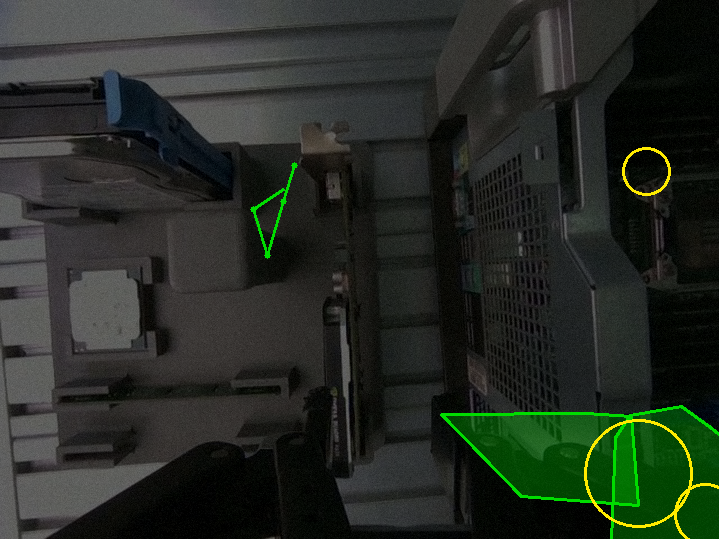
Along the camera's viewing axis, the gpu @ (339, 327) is 0.220 m out.
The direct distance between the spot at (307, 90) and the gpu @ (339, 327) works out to 0.170 m.
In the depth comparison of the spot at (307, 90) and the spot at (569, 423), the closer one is the spot at (569, 423).
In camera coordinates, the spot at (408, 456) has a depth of 0.305 m.
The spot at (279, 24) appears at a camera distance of 0.295 m.
